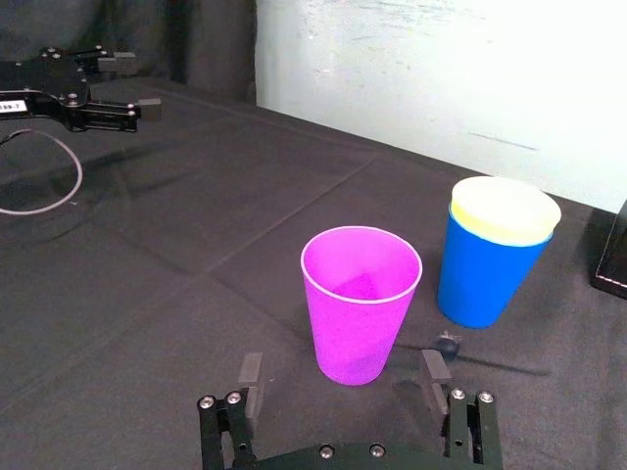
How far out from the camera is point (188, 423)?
214mm

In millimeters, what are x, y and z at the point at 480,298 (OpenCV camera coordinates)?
(108, 38, 254)

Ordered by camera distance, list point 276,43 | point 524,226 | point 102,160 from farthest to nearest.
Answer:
point 276,43, point 102,160, point 524,226

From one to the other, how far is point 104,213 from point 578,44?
67.7 cm

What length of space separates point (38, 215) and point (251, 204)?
20.6 cm

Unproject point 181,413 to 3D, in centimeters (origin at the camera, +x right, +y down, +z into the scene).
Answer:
(-7.7, 9.8, 21.8)

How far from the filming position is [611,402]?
0.231 metres

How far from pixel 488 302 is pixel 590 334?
0.089 metres

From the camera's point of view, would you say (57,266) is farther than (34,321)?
Yes

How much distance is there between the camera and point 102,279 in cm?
30.5

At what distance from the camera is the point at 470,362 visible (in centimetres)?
25.2

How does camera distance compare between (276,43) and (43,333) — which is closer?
(43,333)

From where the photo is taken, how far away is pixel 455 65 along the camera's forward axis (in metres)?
0.683

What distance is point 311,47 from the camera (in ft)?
2.801

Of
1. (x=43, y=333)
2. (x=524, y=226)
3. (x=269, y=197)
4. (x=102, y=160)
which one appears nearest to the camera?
(x=524, y=226)

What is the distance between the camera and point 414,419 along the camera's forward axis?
0.219 metres

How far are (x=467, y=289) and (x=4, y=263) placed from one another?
1.191 feet

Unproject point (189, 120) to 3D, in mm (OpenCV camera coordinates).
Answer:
(-198, -186, 594)

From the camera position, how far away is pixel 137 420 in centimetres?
21.4

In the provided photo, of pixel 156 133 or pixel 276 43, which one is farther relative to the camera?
pixel 276 43

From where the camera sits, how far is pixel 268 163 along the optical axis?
1.587 feet

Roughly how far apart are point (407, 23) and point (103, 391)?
0.742 metres

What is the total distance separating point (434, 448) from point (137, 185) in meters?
0.385
